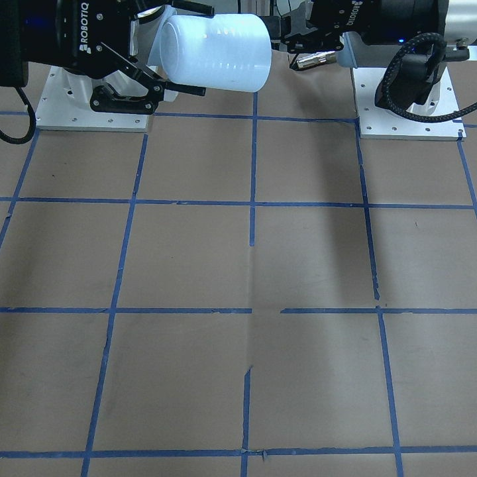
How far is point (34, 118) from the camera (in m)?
1.051
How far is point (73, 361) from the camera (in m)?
0.793
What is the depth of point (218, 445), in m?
0.736
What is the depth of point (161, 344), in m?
0.813
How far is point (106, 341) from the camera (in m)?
0.807
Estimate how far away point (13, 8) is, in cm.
33.2
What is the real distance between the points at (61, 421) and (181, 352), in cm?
21.2
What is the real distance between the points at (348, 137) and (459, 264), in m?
0.385
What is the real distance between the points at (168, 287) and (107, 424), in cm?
25.0
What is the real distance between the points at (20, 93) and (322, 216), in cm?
77.8
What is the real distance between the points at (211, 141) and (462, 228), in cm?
57.9
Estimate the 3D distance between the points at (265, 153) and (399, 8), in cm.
65.8
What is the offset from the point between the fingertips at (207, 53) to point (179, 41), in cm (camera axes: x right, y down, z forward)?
-1.8, 0.4, -3.5
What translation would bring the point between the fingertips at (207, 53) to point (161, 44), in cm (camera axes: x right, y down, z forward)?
-4.1, -0.6, -0.7
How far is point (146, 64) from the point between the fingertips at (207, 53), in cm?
5.8
